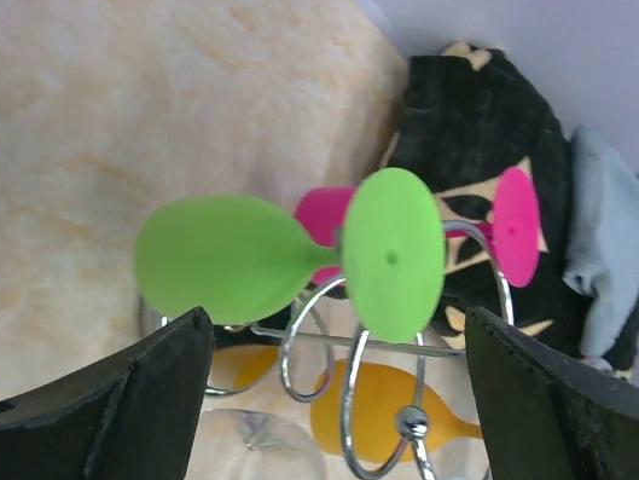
From where this photo was taken, how far away is the spot at column 108, row 281 in centimetres? No need to be exact. Spell it out. Thirty-five centimetres
What depth does the camera see the spot at column 267, row 348 at in centimetres? No need to be exact. Spell it out. Forty-three centimetres
how much further is the spot at column 173, row 102 than the spot at column 166, row 372 from the cam
Answer in centimetres. No need to be exact. Spell it out. Twenty-nine centimetres
The spot at column 332, row 464 nearer to the lens than the spot at column 129, row 256? No
In this image, is the spot at column 236, row 288 over 20 centimetres away from the camera? Yes
How far apart are the spot at column 108, row 281 and the spot at column 166, row 372 in real space, point to point in centimetres? No need to be exact. Spell it out. Twenty-seven centimetres
